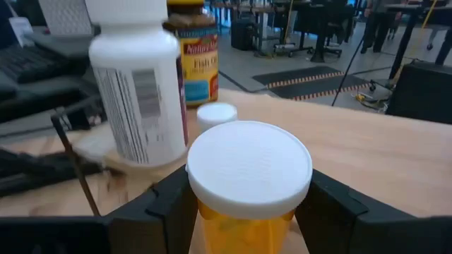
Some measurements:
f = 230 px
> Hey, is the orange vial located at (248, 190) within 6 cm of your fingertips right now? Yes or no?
yes
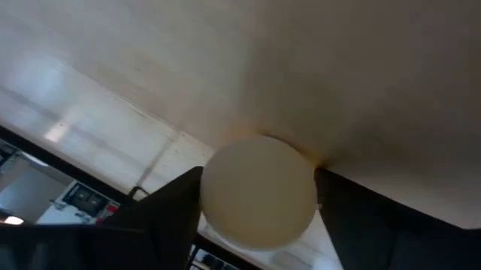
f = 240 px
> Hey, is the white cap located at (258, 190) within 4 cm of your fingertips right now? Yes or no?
yes
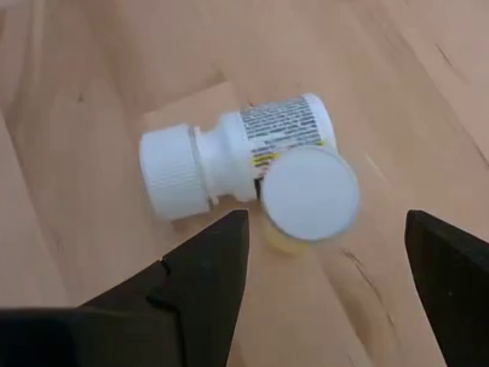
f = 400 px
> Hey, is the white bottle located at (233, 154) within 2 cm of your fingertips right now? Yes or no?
no
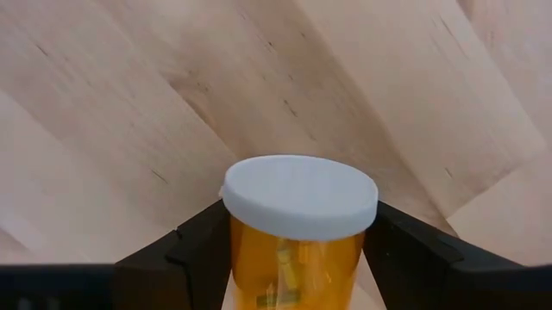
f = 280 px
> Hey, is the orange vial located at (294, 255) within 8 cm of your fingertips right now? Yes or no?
yes
